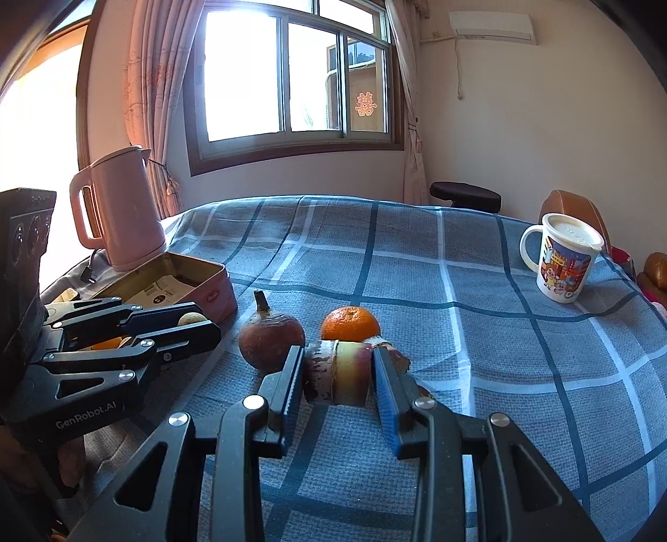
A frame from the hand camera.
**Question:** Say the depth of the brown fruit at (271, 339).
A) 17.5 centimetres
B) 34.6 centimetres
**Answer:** A

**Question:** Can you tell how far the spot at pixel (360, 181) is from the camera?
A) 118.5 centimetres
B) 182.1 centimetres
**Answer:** B

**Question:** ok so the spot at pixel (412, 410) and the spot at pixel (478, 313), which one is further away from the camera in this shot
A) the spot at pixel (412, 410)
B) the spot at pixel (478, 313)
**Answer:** B

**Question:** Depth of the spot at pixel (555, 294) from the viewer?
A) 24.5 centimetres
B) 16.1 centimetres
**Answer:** A

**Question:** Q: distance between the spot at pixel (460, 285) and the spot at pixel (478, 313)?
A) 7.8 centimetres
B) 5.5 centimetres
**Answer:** B

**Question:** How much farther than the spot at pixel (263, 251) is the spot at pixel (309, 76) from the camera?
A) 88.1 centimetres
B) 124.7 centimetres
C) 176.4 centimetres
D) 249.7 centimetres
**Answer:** A

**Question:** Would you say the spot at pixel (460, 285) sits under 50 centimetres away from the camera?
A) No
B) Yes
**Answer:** B

